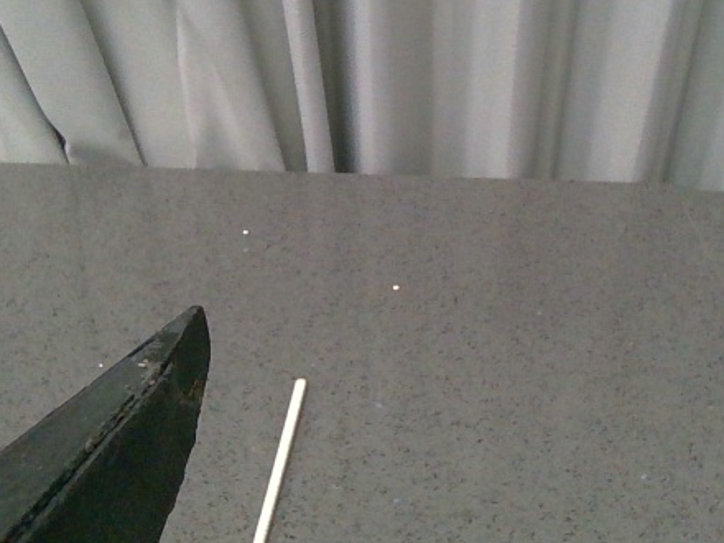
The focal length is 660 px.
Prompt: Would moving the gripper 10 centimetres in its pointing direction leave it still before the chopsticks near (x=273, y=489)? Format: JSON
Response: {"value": true}

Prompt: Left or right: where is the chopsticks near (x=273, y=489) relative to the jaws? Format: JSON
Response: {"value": "left"}

